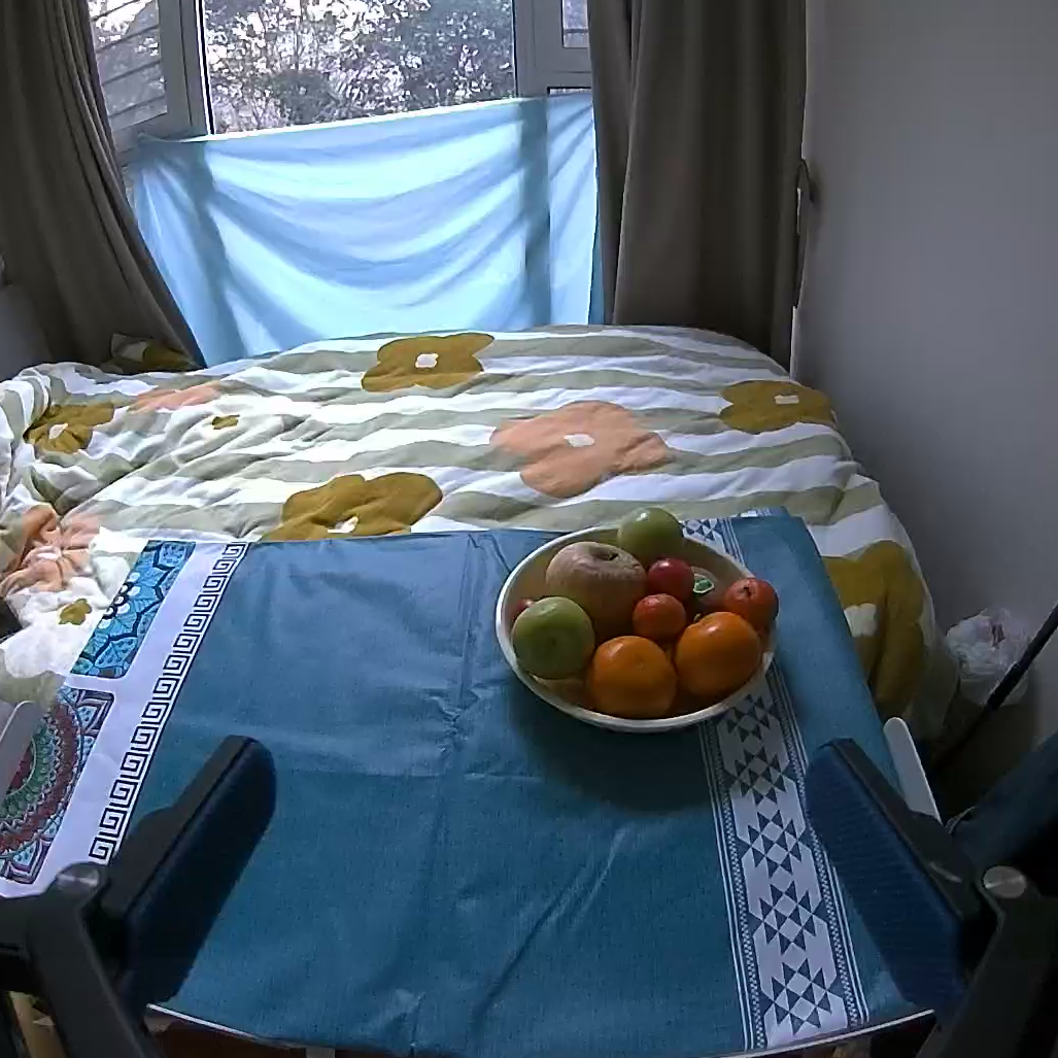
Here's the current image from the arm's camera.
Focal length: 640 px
Question: Work out the camera-relative left/right, up/down and forward/back move that takes the bowl at (524, 580) to the spot where the tangerine at (627, 678) is. Give it in m.
Answer: Right 0.065 metres, then down 0.058 metres, then back 0.100 metres.

Question: Horizontal direction for moving the white plastic bag at (988, 641) to the tangerine? (left/right)
Answer: Left.

Question: If the robot picked up the tangerine and set it down at the white plastic bag at (988, 641), would the object move farther from the camera or closer to the camera?
Answer: Farther.

